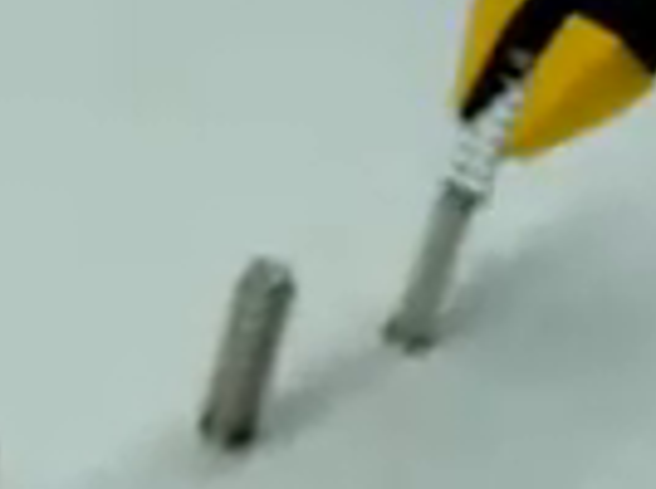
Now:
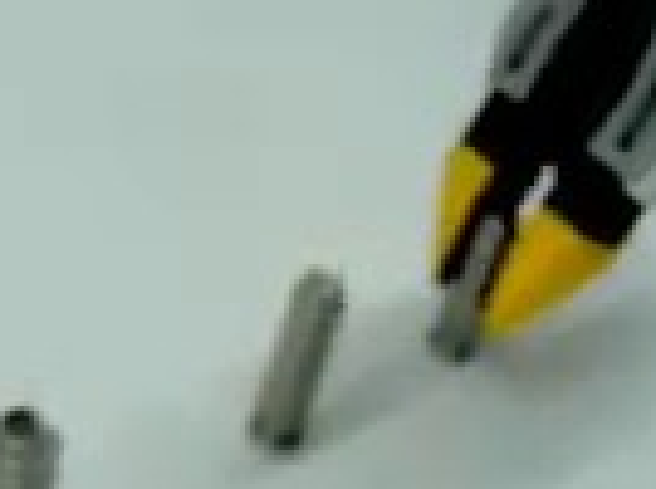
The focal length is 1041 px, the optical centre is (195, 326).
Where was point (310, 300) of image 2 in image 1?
[258, 290]
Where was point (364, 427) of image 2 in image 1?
[319, 421]
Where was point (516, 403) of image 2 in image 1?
[477, 395]
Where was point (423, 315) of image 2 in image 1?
[378, 311]
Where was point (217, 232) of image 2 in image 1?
[162, 225]
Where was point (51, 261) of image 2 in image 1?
out of view
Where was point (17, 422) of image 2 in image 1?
out of view
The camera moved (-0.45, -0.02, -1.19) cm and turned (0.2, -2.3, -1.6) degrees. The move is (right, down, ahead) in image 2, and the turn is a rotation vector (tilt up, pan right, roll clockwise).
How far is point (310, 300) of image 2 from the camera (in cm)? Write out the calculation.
In image 1: (258, 290)
Lens distortion: small
Without the rotation = (258, 290) rotated by (-0.2, 2.3, 1.6) degrees = (301, 296)
Shift in x = 301 - 310 = -9 px, too small to triangulate
Depth by eye ≈ 27.2 cm
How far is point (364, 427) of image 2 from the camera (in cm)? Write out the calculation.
In image 1: (319, 421)
Lens distortion: small
Without the rotation = (319, 421) rotated by (-0.2, 2.3, 1.6) degrees = (359, 429)
Shift in x = 359 - 364 = -5 px, too small to triangulate
Depth by eye ≈ 31.8 cm
